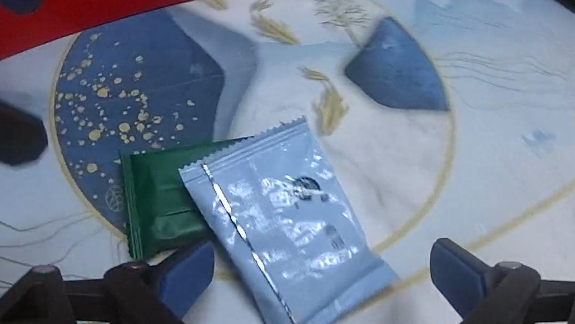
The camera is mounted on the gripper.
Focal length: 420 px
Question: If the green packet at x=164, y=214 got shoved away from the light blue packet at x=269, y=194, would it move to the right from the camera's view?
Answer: no

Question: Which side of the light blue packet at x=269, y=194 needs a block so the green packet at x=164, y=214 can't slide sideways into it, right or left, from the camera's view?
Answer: left

